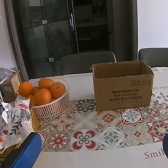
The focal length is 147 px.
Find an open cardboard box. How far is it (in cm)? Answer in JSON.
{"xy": [122, 85], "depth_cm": 54.6}
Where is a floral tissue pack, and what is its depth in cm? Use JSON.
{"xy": [13, 128], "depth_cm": 33.9}
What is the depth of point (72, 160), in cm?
41.4
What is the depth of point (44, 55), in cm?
178.1
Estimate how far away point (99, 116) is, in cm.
58.0
